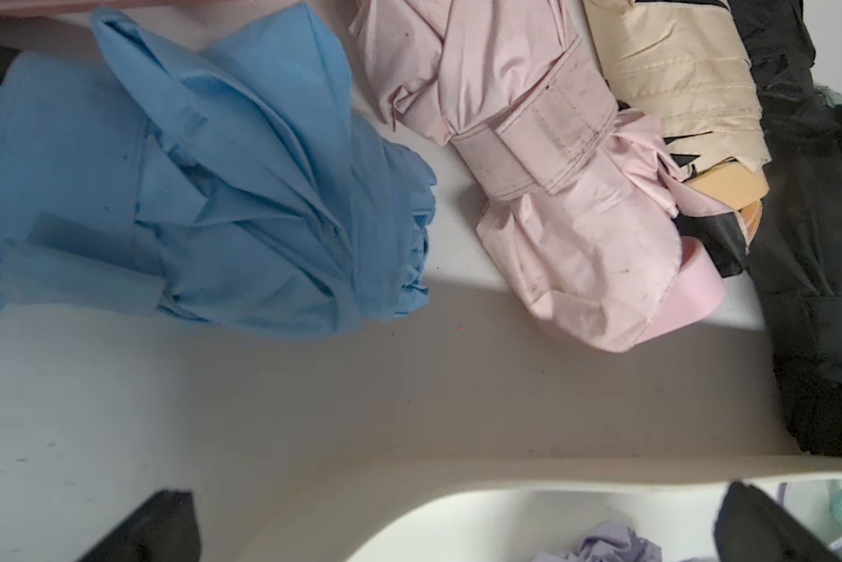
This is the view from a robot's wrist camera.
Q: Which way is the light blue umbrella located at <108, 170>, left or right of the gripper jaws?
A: left
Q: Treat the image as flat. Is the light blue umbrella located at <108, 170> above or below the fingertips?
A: above
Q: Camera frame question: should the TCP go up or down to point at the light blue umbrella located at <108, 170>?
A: up
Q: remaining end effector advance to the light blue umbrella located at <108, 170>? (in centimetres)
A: 5.6
